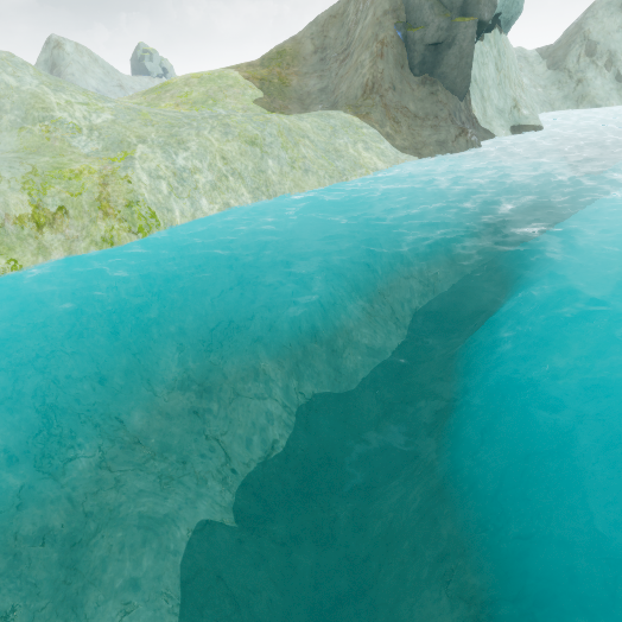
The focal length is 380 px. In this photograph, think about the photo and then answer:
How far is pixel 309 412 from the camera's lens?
1593 cm

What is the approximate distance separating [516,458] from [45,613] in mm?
11718

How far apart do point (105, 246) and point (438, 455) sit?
14.3m

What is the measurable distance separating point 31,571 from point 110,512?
207 cm

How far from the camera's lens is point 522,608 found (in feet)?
23.9

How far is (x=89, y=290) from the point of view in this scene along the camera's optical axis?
46.2ft

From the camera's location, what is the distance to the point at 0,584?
8.99 m

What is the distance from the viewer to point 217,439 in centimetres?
1350

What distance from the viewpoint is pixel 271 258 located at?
18.0 metres

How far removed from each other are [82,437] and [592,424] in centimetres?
1339

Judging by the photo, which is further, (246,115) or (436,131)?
(436,131)

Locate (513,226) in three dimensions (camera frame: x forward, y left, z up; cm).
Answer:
(2834, -1460, 618)

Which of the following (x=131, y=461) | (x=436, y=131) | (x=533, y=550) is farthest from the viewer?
(x=436, y=131)

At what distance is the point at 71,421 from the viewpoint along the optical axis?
11556 millimetres

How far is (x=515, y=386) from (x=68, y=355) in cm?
1368

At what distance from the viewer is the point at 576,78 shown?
48.2 m

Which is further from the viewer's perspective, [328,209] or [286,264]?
[328,209]

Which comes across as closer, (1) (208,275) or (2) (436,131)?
(1) (208,275)

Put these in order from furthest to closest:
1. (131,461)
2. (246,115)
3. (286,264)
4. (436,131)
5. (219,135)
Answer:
(436,131)
(246,115)
(219,135)
(286,264)
(131,461)

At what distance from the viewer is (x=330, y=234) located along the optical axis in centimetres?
1973

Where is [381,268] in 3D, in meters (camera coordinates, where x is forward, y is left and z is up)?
(20.17, -3.66, 2.23)

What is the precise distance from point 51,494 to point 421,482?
34.0 ft

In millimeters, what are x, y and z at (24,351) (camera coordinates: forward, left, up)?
(11829, 9304, -1323)
